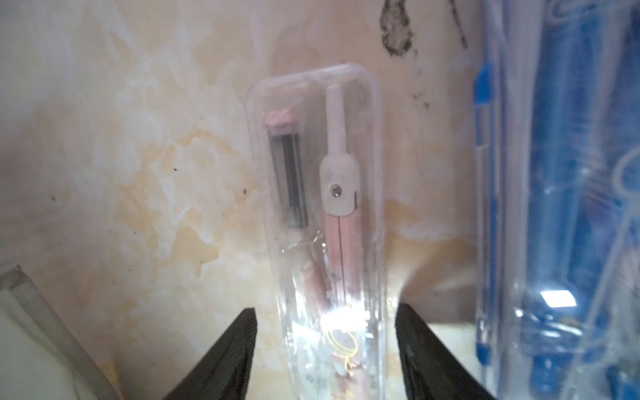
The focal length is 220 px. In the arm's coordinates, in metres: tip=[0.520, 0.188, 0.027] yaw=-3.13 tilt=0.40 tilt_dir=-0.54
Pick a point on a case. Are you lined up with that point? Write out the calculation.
Case: pixel (314, 113)
Going straight down, the gripper lands at: (330, 304)
Offset right in the image: about -0.007 m
Offset up in the image: about 0.081 m
Image right, in the arm's axes = (cos(yaw), sin(yaw)) = (cos(-3.13), sin(-3.13)) = (-1.000, -0.012)
Image up, in the arm's axes = (-sin(yaw), cos(yaw)) = (0.012, -1.000)
Move = offset right * image right + offset up * image up = -0.007 * (-1.000, -0.012) + 0.081 * (0.012, -1.000) = (0.008, -0.081) m
Goal = tip + move = (0.520, 0.188) + (0.008, -0.081) = (0.528, 0.107) m
Length of the move = sqrt(0.008^2 + (-0.081)^2) = 0.081 m
Lined up (within 0.02 m)? 0.081 >= 0.02, so no
